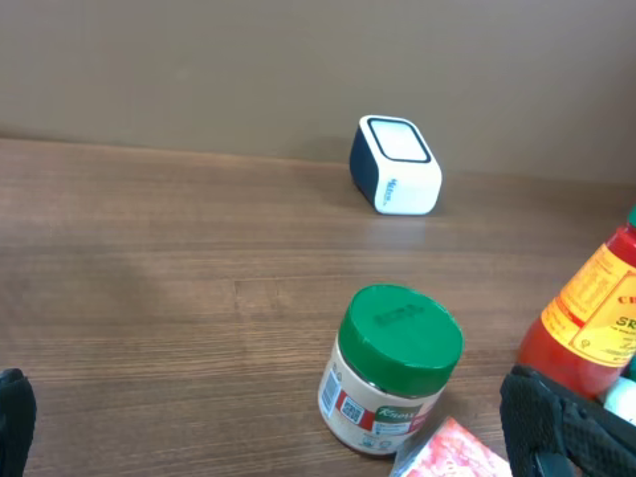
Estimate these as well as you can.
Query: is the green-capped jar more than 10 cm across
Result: no
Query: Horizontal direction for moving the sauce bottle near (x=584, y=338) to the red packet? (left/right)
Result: left
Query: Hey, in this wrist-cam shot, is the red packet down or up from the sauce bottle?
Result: down
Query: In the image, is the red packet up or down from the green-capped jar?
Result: down
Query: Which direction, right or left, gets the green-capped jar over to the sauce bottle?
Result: right
